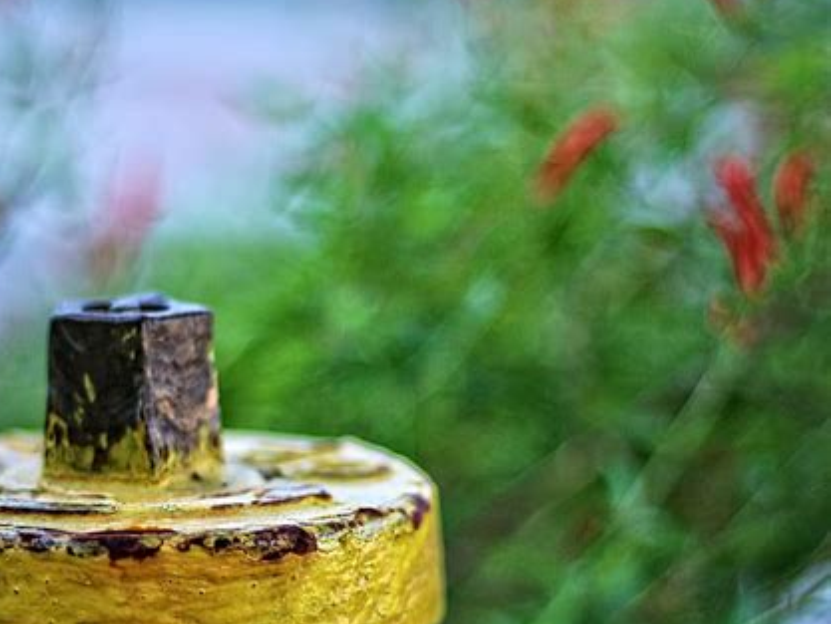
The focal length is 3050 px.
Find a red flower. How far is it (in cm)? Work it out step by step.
Position in the image: (744, 224)
Edges: (730, 158), (756, 290)
Size in pixels = sqrt((756 - 730)**2 + (290 - 158)**2) = 135 px
Physical size ~ 4.0 cm
Depth = focal length * physical size / size in pixels = 3050 * 4.0 / 135 = 90.4 cm
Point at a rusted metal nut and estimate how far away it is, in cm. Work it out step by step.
Position in the image: (132, 389)
Edges: (108, 300), (156, 479)
Size in pixels = sqrt((156 - 108)**2 + (479 - 300)**2) = 185 px
Physical size ~ 4.3 cm
Depth = focal length * physical size / size in pixels = 3050 * 4.3 / 185 = 70.9 cm
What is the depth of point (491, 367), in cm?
106.6
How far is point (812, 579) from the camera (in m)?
0.98
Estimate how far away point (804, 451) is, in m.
0.97
